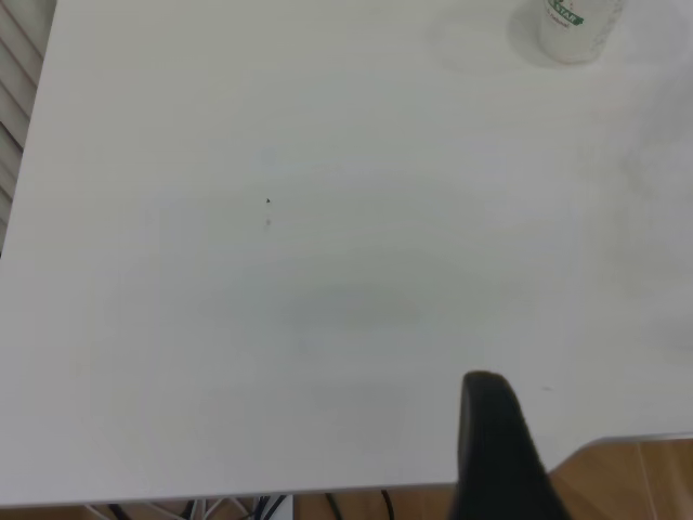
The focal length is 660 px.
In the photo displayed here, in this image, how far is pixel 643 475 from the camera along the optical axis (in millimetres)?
1274

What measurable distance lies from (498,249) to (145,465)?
0.308 metres

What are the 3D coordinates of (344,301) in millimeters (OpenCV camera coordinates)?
(-7, 27, 515)

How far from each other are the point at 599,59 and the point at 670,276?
217 millimetres

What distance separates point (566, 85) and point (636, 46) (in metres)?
0.079

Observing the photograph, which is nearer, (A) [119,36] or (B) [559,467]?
(B) [559,467]

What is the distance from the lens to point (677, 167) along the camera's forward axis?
551 millimetres

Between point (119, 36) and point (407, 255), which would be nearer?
point (407, 255)

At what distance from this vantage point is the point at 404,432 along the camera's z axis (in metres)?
0.470

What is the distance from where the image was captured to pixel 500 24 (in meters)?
0.626

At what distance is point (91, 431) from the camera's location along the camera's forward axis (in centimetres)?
48.1

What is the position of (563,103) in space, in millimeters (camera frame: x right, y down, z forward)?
(183, -144, 584)

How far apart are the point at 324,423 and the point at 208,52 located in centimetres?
36.7

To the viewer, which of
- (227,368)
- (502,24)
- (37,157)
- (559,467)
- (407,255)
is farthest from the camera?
(502,24)

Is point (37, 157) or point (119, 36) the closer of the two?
point (37, 157)

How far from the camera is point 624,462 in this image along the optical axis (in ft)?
4.217

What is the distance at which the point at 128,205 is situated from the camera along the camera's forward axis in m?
0.560

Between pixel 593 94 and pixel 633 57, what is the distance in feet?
0.187

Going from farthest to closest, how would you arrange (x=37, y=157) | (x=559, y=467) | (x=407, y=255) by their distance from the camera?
(x=37, y=157)
(x=407, y=255)
(x=559, y=467)

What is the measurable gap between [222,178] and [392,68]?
18.7cm

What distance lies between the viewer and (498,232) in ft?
1.752

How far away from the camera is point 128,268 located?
1.757 feet

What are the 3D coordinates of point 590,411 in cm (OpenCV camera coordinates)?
(16.6, 10.1, 47.0)
